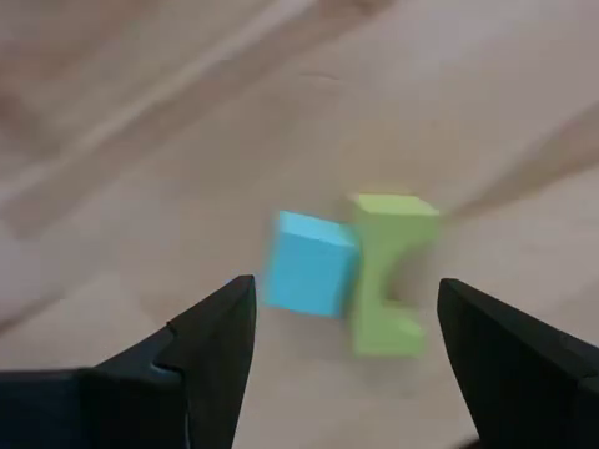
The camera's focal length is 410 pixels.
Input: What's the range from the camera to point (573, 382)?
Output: 5.6 cm
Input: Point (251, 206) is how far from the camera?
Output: 17.5 cm
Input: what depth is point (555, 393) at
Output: 5.9 cm
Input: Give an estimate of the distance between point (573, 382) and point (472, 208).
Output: 13.4 cm
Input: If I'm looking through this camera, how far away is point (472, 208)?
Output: 18.0 cm
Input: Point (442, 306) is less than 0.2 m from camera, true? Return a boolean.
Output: true
